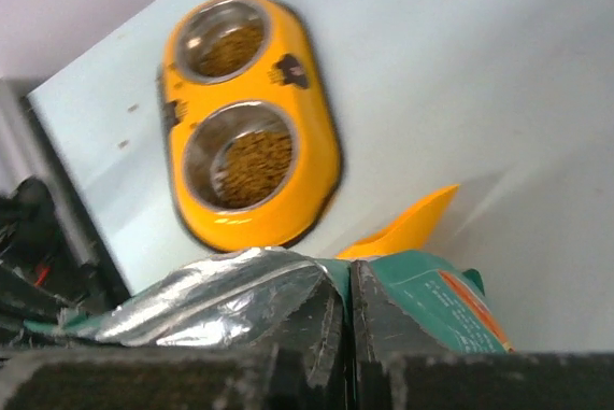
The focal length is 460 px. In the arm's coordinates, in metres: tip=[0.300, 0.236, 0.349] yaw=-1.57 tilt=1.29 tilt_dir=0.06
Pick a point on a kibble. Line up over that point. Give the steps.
Kibble: at (257, 158)
Spot straight below the gripper: (413, 362)
Error right in the picture ≈ -0.167 m
Error up in the picture ≈ 0.226 m
Picture right, in the arm's axes = (cos(yaw), sin(yaw)) = (cos(-1.57), sin(-1.57)) = (0.001, -1.000)
Picture up, in the arm's axes = (-sin(yaw), cos(yaw)) = (1.000, 0.001)
Move = error right × picture right + error up × picture up = -0.167 × (0.001, -1.000) + 0.226 × (1.000, 0.001) = (0.226, 0.167) m
Goal = tip + move = (0.300, 0.236) + (0.226, 0.167) = (0.526, 0.403) m
Length of the move = √(0.226² + 0.167²) = 0.281 m
Already lined up (within 0.02 m)? 0.281 ≥ 0.02, so no
